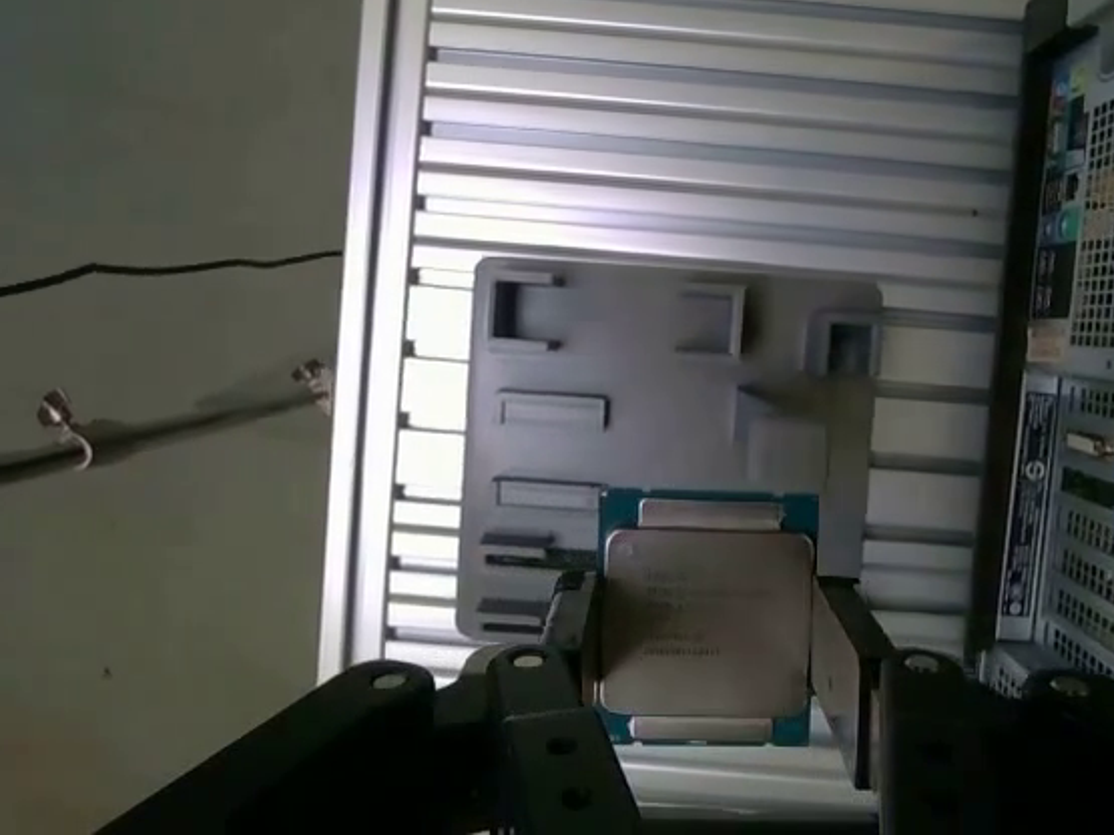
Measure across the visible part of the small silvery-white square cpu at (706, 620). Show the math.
True span ≈ 3.8 cm
Edges: (703, 717), (709, 531)
Apparent span = √((709 − 703)² + (717 − 531)²) = 186 px
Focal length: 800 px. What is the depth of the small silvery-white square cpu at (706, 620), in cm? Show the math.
Distance from the camera = focal length × true span / apparent span = 800 × 3.8 / 186 = 16.3 cm
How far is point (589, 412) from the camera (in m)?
0.417
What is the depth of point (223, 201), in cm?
125.2
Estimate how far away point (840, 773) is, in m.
0.443
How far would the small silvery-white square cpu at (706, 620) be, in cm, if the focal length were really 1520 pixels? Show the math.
Distance from the camera = focal length × true span / apparent span = 1520 × 3.8 / 186 = 31.1 cm
